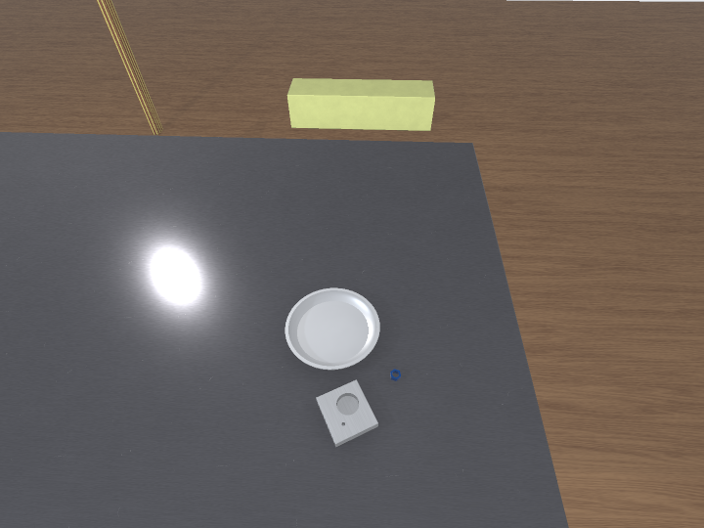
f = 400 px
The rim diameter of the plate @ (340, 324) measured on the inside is 123 mm.
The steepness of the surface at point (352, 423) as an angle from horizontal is 0°.
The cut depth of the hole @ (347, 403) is 9 mm.
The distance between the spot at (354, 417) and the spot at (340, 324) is 137 mm.
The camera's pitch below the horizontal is 49°.
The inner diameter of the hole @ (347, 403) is 28 mm.
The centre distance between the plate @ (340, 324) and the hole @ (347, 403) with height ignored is 112 mm.
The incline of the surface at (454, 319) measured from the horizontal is 0°.
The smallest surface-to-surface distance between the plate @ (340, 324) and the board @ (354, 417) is 19 mm.
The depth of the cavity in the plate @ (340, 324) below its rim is 12 mm.
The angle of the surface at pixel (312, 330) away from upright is 90°.
